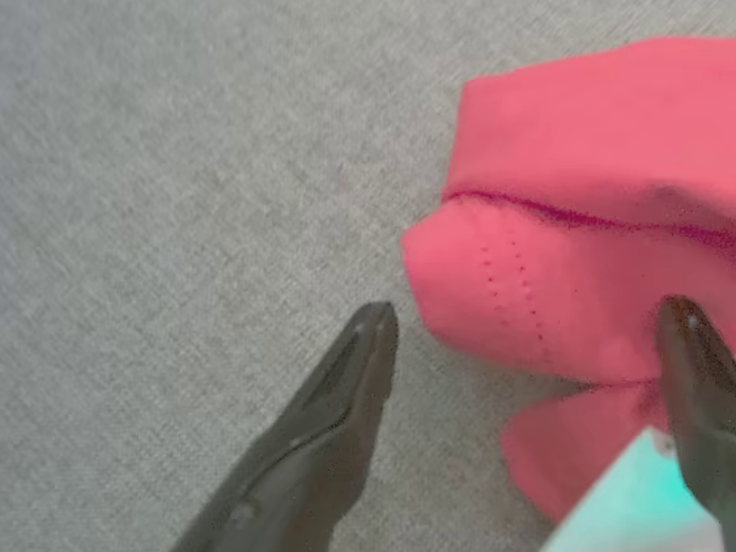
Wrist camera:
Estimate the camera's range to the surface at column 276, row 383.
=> 143mm, roughly.
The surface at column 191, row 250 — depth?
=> That's 157mm.
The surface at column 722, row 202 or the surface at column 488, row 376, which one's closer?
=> The surface at column 722, row 202 sits closer.
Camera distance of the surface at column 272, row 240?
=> 156mm from the camera.
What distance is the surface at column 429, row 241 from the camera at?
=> I'd estimate 106mm.
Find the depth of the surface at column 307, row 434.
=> It's roughly 84mm from the lens.
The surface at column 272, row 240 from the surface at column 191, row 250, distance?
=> 18mm or so.
